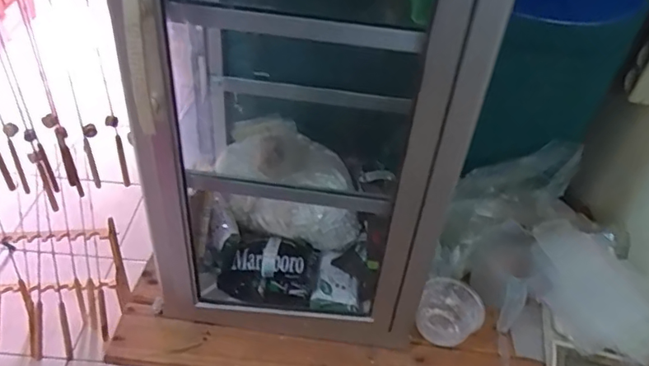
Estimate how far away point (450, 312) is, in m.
0.750
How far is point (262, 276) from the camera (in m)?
0.712
